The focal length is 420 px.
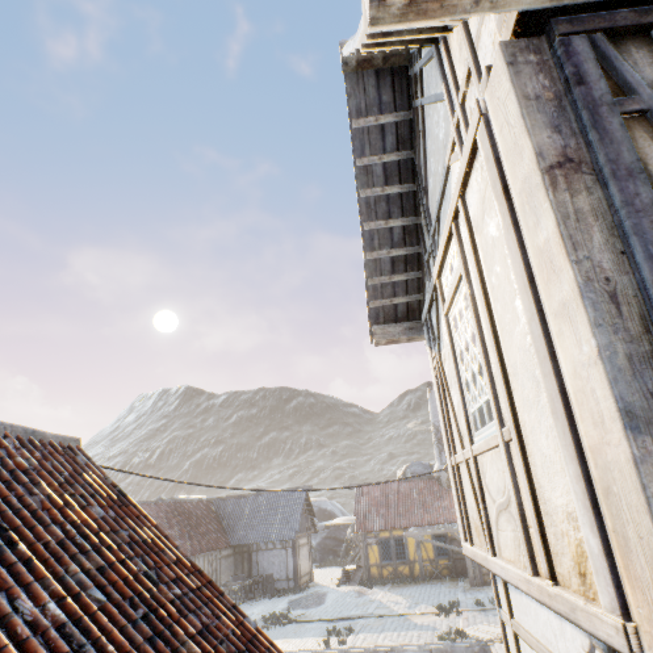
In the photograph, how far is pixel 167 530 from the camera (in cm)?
2302

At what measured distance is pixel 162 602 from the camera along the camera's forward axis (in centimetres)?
435

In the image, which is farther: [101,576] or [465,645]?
[465,645]

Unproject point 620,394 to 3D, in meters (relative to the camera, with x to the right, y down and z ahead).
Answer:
(1.16, 0.27, 1.56)

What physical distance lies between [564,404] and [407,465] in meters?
36.0

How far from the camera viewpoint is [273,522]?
26833mm

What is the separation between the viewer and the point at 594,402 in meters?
1.70

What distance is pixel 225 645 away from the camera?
4.43 metres

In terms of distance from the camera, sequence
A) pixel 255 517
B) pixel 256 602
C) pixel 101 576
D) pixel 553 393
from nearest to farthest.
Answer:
pixel 553 393
pixel 101 576
pixel 256 602
pixel 255 517

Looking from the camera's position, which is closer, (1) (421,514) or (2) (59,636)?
(2) (59,636)

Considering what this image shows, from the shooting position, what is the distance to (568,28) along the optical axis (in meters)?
2.22

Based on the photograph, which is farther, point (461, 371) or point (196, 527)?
point (196, 527)

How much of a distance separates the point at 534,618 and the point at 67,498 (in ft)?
16.3

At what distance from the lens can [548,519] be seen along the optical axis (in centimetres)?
228

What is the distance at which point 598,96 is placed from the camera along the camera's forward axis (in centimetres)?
204

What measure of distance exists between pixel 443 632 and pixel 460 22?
1684 cm

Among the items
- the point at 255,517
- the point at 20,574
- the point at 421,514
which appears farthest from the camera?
the point at 255,517

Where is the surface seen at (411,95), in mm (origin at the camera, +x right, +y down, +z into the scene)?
(1112, -2910, 5462)

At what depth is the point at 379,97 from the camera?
18.1ft

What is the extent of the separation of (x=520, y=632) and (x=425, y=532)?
2032 centimetres

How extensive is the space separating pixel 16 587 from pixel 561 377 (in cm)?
407

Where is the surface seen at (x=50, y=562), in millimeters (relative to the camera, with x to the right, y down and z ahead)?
(-2413, 2100, 3757)

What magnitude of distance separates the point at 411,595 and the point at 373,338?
19.5m
